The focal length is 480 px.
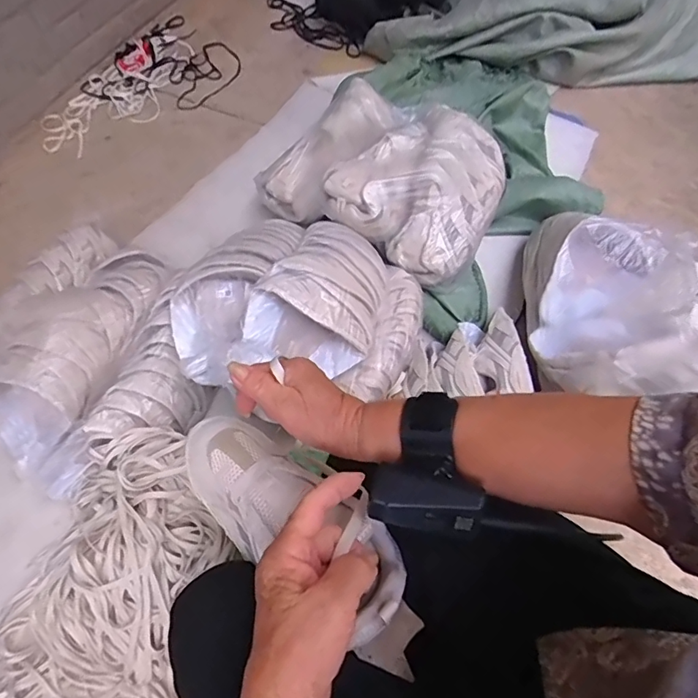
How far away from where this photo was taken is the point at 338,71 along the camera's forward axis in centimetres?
132.1

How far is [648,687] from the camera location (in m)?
0.287

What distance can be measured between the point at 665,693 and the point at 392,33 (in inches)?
58.21

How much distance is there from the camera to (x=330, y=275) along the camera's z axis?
2.371 ft

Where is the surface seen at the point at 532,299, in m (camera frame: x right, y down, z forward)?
(0.326, -0.088, 0.855)

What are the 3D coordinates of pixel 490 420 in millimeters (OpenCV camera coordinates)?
(91, 46, 310)

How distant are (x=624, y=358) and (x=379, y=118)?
695mm

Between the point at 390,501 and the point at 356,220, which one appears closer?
the point at 390,501

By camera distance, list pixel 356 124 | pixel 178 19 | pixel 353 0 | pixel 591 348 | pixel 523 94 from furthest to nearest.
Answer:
pixel 178 19 → pixel 353 0 → pixel 523 94 → pixel 356 124 → pixel 591 348

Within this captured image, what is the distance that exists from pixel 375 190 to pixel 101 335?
51.6 centimetres

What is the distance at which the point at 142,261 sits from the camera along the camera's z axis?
2.868 ft

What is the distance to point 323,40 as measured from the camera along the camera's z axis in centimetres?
144.6

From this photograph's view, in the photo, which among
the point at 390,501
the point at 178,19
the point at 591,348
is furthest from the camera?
the point at 178,19

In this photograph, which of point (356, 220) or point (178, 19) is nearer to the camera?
point (356, 220)

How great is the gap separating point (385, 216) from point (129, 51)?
3.400 feet

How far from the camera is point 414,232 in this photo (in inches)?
35.57

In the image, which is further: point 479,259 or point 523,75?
point 523,75

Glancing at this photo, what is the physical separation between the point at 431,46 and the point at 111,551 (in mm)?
1376

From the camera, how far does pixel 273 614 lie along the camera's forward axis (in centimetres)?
24.9

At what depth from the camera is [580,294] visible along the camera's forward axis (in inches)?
30.95

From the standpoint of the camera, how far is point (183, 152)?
1205 mm

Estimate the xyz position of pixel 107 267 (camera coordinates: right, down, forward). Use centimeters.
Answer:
(-43.0, -14.4, 85.5)

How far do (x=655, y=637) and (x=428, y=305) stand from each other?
0.671 meters
